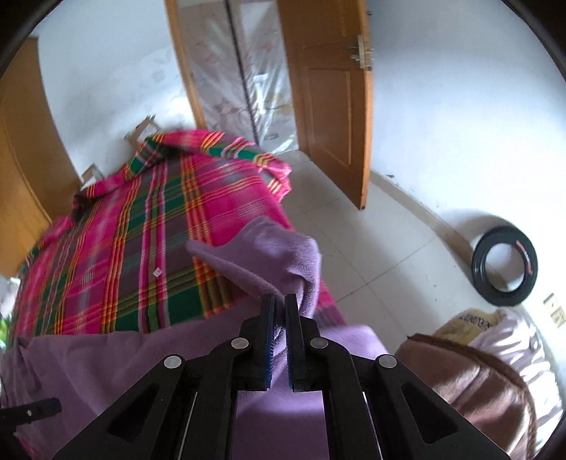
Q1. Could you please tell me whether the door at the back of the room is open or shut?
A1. The door is open.

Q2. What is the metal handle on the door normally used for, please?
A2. Opening and closing the door

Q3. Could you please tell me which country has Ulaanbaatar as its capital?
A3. Mongolia

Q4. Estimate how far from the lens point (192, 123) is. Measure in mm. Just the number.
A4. 1205

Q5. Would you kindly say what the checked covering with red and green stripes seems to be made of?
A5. It seems to be made of woven fabric.

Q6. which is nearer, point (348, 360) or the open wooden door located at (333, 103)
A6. point (348, 360)

